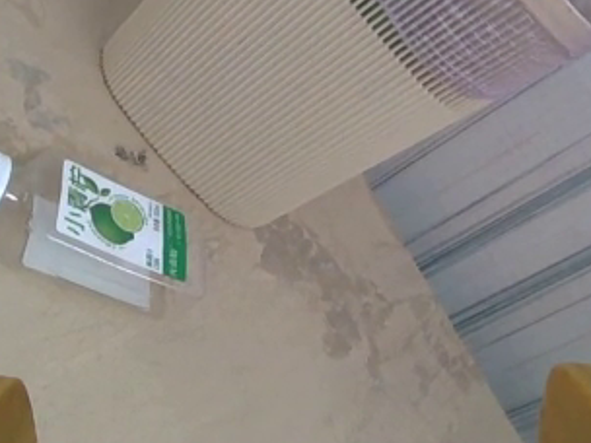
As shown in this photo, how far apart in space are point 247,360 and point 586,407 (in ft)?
1.541

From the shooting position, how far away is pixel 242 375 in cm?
53.1

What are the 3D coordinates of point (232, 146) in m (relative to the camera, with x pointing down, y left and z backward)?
(-0.052, 0.044, -0.523)

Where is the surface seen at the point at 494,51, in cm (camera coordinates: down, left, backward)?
(-9.5, -11.1, -41.6)

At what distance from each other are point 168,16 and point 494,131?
1.422ft

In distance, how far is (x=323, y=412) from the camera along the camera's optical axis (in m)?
0.578

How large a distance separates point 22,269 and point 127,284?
0.237 ft

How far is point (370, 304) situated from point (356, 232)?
7.9cm

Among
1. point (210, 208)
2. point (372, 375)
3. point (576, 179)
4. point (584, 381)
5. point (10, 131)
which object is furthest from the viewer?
point (576, 179)

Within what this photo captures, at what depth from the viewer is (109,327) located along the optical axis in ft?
1.525

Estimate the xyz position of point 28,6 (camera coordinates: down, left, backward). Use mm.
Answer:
(-159, 199, -543)

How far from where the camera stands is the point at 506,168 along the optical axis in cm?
81.0

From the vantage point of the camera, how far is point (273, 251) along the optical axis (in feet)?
2.058

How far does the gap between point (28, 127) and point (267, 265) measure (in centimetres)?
21.9

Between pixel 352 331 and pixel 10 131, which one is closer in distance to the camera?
pixel 10 131

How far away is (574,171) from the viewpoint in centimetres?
77.7

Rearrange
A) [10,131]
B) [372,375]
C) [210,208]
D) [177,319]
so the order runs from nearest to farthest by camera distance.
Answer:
1. [10,131]
2. [177,319]
3. [210,208]
4. [372,375]

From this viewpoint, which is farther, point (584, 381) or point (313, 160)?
point (313, 160)

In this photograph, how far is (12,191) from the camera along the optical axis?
45.5 centimetres

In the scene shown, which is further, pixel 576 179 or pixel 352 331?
pixel 576 179

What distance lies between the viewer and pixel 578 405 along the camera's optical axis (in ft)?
0.286

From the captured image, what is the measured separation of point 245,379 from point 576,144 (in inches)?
17.27

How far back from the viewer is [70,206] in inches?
16.82
